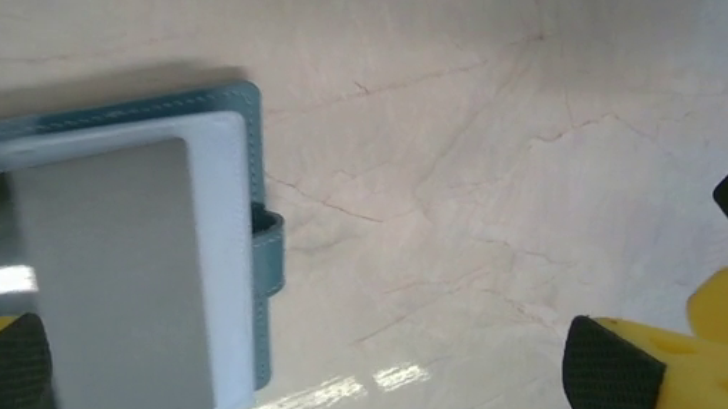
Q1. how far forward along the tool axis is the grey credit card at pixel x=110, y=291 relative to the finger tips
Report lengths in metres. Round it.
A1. roughly 0.04 metres

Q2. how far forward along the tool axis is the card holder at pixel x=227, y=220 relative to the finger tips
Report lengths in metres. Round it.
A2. roughly 0.06 metres

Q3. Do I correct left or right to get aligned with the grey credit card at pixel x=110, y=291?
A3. left

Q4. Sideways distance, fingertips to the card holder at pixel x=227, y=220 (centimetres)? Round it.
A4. left by 2 centimetres

